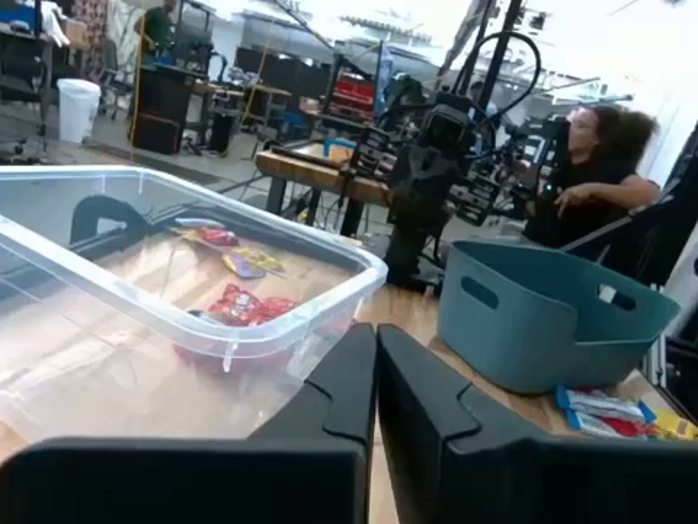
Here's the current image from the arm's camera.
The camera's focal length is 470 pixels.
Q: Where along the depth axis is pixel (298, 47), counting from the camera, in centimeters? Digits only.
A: 486.5
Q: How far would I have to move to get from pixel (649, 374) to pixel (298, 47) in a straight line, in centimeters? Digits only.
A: 491.8
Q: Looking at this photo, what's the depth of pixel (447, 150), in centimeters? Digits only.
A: 59.3
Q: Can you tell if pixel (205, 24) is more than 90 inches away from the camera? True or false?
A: true
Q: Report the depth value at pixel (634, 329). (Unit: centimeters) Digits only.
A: 62.6
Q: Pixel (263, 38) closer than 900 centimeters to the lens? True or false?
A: true
